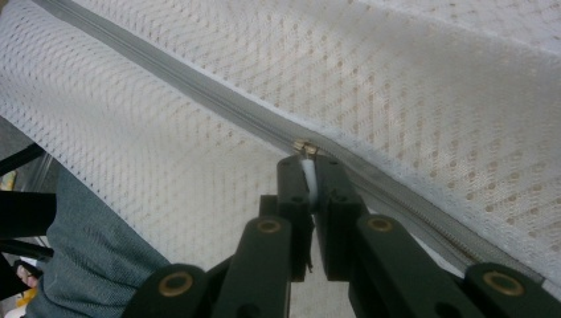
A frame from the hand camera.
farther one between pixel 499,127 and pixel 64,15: Pixel 64,15.
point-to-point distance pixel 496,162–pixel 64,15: 11.1 inches.
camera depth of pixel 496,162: 3.8 inches.
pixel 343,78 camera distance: 5.3 inches.
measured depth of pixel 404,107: 4.6 inches.
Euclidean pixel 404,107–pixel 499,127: 1.3 inches.
